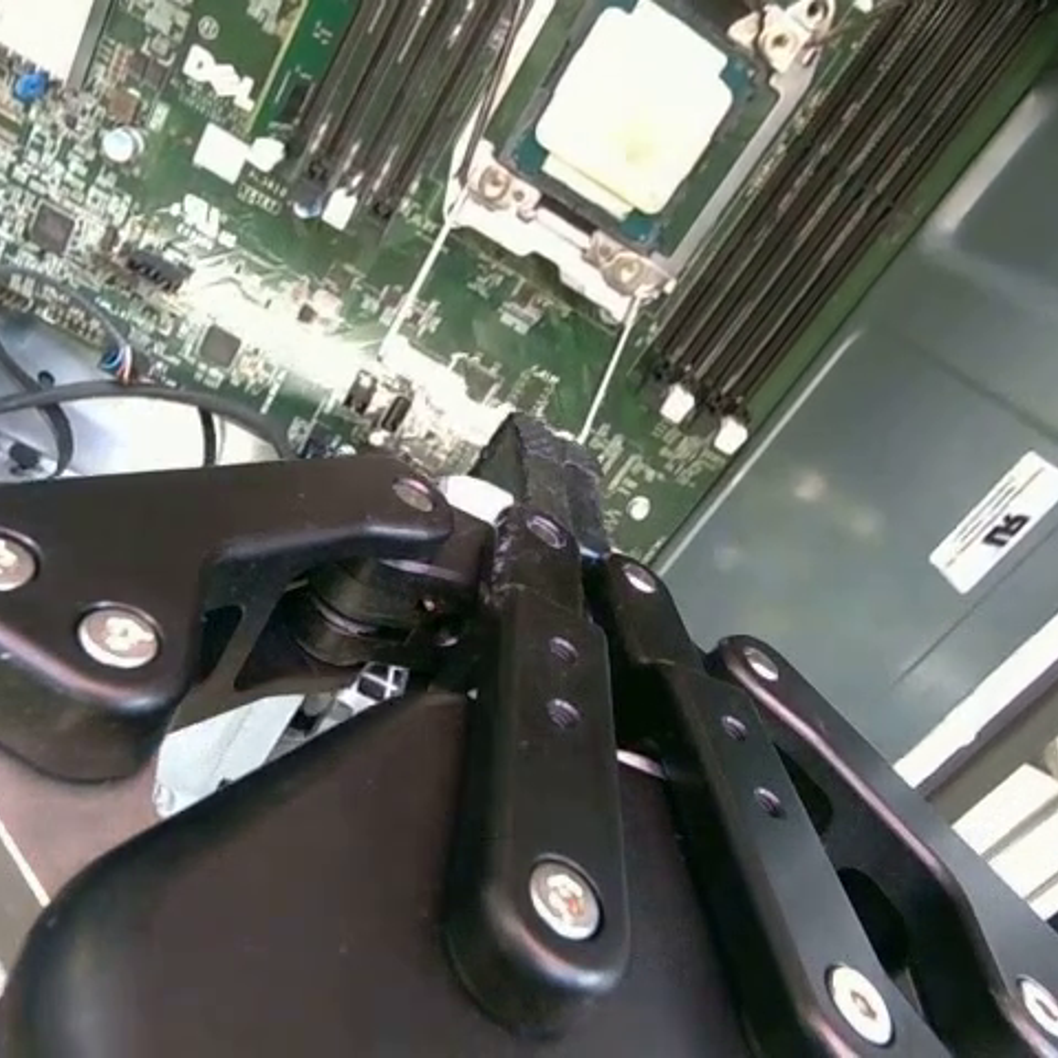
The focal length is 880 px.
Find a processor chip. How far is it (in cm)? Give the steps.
Pixel: (640, 104)
Opposite edges: (566, 69), (704, 151)
Span in pixels = sqrt((704 - 566)^2 + (151 - 69)^2) = 161 px
Real span: about 4.4 cm
Distance = focal length * real span / span in pixels = 880 * 4.4 / 161 = 24.0 cm
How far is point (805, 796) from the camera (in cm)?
10.6
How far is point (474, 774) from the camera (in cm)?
7.4
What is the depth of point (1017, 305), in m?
0.206
